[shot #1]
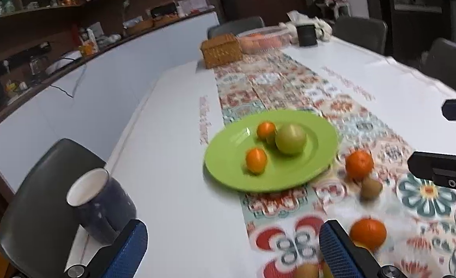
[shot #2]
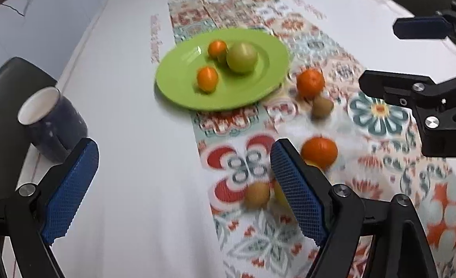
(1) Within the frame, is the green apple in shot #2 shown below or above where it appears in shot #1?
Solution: Above
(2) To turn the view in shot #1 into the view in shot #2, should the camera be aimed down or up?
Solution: Down
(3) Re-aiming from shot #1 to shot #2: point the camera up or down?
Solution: Down
